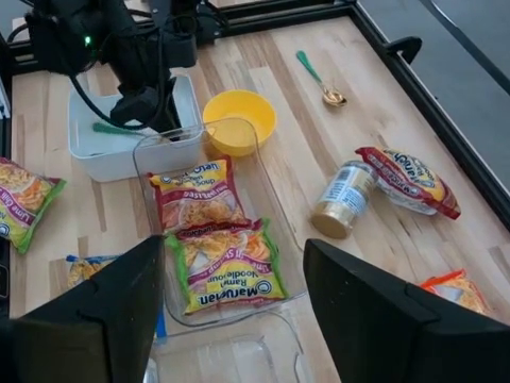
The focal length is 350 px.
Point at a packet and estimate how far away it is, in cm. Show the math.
Location: (418, 190)
Opposite edges: (363, 146), (452, 218)
Size in the image = sqrt((452 - 363)^2 + (218 - 146)^2) = 114 px
True size ≈ 16.3 cm
Depth = focal length * true size / size in the image = 350 * 16.3 / 114 = 50.0 cm
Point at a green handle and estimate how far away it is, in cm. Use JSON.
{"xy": [302, 56], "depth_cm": 69.6}
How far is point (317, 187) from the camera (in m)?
0.550
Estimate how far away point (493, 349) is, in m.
0.045
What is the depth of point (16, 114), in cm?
62.7
